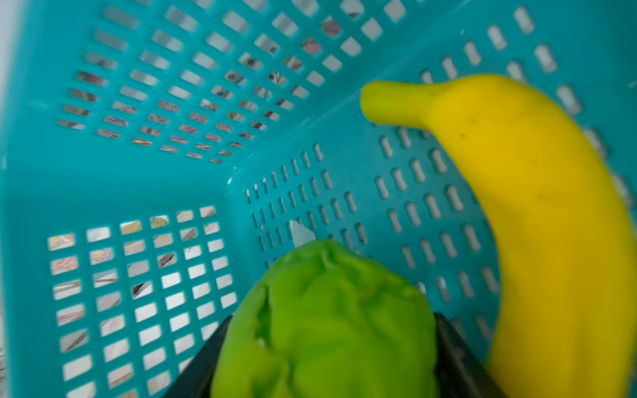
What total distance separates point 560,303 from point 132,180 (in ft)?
0.610

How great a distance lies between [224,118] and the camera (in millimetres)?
139

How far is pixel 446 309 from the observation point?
0.113m

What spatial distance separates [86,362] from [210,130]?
0.369ft

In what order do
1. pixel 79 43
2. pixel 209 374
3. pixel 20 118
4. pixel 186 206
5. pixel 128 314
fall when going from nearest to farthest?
pixel 209 374 → pixel 79 43 → pixel 20 118 → pixel 128 314 → pixel 186 206

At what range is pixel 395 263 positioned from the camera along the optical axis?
0.412 feet

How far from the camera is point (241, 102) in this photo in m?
0.134

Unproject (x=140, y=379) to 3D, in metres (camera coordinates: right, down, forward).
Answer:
(-0.084, 0.080, 0.144)

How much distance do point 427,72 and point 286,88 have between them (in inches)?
2.46

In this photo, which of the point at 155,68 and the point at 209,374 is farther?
the point at 155,68

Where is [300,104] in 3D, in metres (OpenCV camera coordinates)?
(-0.009, -0.045, 0.136)

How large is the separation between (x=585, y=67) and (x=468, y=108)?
45 millimetres

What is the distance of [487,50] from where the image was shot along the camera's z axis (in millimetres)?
95

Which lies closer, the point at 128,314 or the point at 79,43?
the point at 79,43

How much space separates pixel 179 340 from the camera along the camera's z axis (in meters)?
0.160

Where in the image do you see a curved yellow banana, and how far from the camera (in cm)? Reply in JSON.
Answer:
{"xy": [544, 239], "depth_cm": 6.4}

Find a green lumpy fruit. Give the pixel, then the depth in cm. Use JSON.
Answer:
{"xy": [325, 337], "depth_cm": 6.7}

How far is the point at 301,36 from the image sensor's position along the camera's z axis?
10.2 cm

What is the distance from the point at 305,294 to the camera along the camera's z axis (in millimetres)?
74
